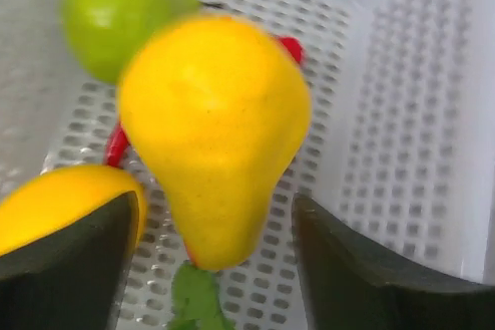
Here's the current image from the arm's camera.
The yellow fruit @ (64, 195): left or right of the hand? Left
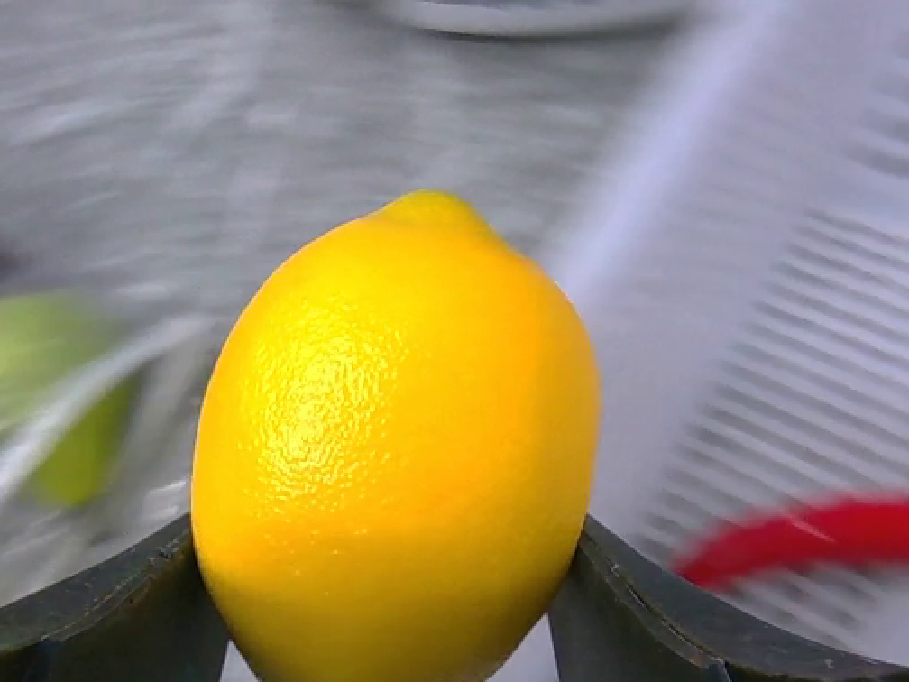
The red pepper @ (904, 531): left or right of the hand? Right
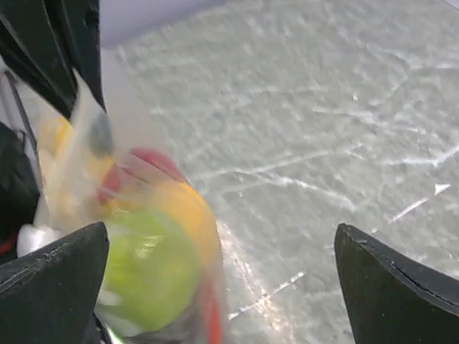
The green fruit @ (151, 271): left or right of the hand? Left
